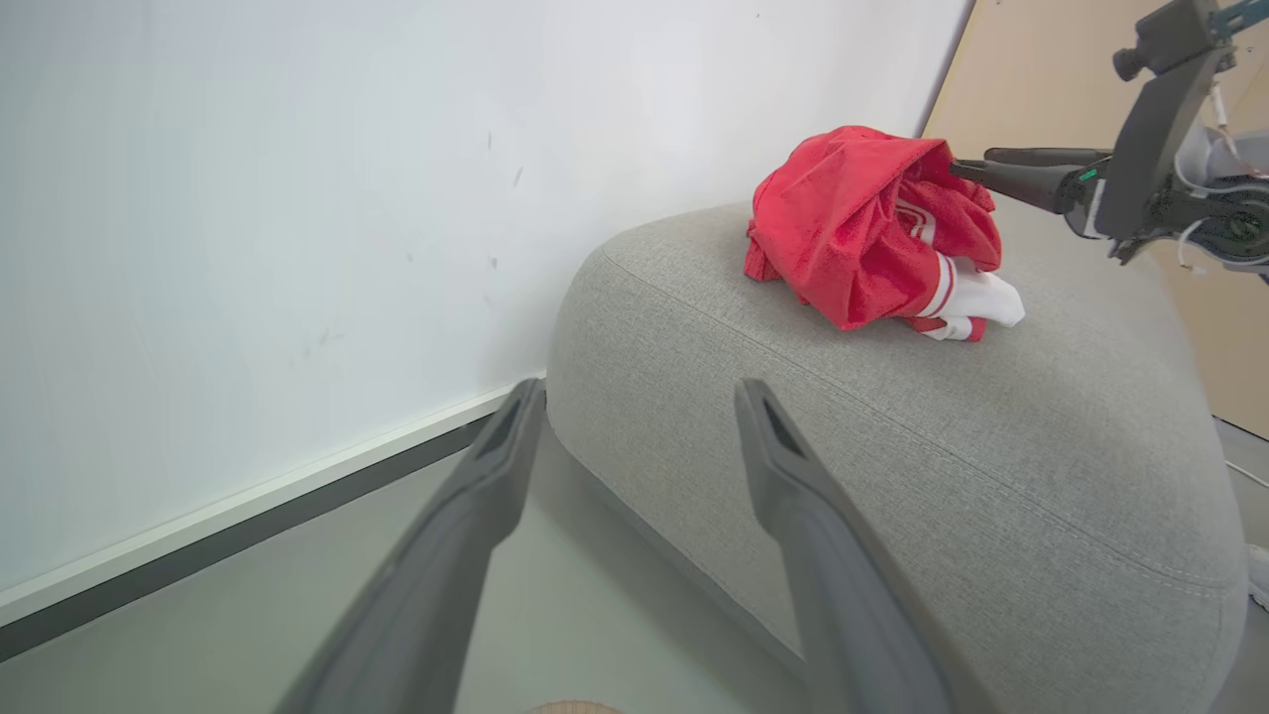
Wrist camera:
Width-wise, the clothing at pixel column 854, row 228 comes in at eighteen centimetres.
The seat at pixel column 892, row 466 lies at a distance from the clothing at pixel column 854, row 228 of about sixteen centimetres.
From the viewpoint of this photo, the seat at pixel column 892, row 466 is thirty centimetres away.
